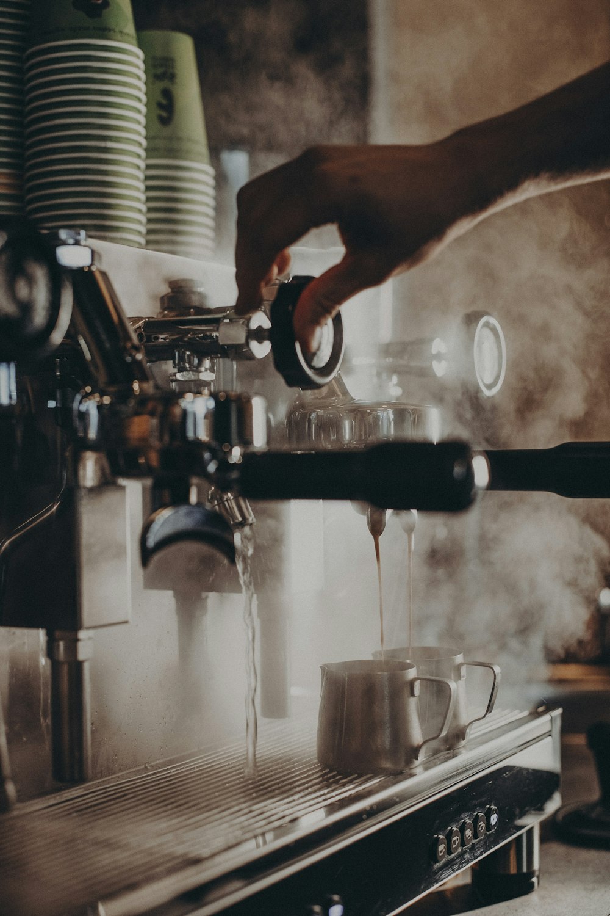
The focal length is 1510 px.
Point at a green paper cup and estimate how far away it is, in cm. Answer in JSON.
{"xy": [174, 97], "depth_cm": 114.5}
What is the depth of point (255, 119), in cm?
143.4
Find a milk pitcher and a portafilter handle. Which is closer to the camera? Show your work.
Milk pitcher: at (374, 716), depth ~ 98.0 cm
Portafilter handle: at (365, 476), depth ~ 68.9 cm
Compare the depths: 68.9 < 98.0
Closer to the camera: portafilter handle
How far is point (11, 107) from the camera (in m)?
1.045
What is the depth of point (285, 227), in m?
0.842
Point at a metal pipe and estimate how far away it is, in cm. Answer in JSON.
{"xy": [71, 703], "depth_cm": 87.4}
